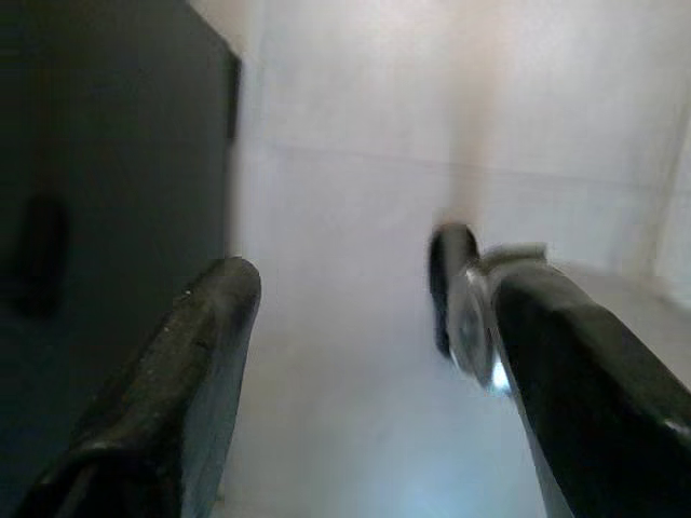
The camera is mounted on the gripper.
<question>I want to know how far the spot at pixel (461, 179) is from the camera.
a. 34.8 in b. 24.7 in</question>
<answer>b</answer>
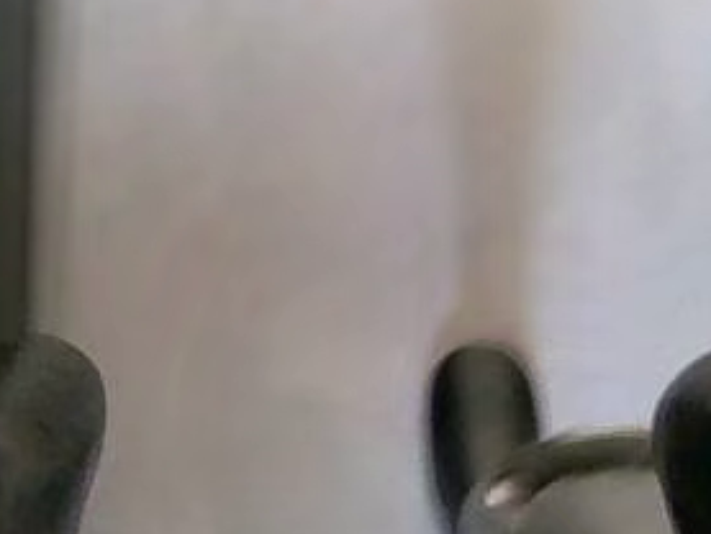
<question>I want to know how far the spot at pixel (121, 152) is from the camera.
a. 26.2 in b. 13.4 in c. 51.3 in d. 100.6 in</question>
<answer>a</answer>
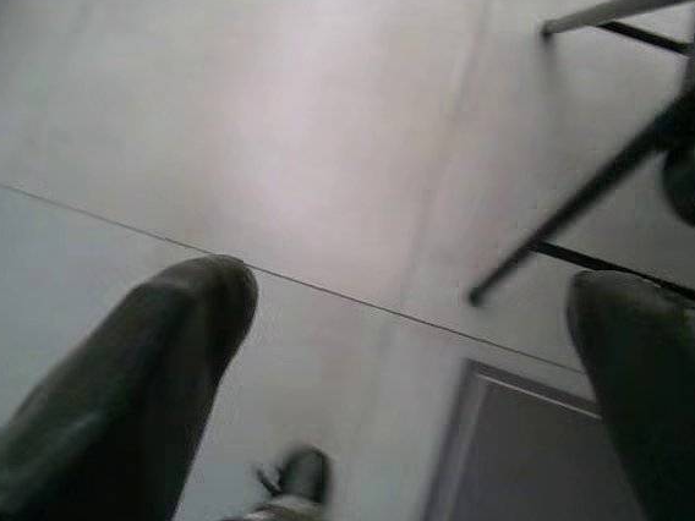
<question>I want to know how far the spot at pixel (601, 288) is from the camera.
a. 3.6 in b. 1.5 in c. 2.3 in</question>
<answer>a</answer>
